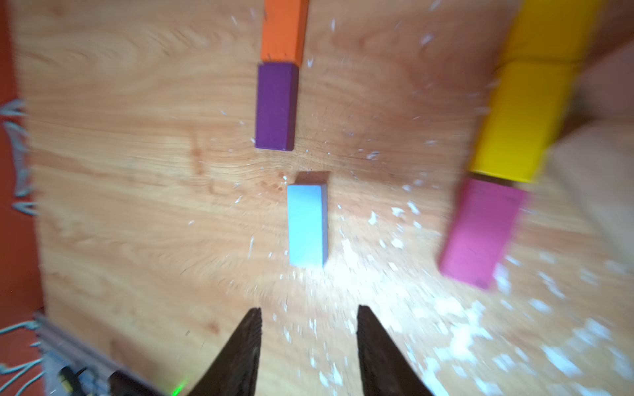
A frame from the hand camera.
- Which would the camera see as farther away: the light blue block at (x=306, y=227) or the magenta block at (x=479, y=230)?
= light blue block
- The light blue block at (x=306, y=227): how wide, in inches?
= 1.2
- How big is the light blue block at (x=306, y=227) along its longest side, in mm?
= 60
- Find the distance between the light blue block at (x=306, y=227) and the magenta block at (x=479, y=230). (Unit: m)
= 0.112
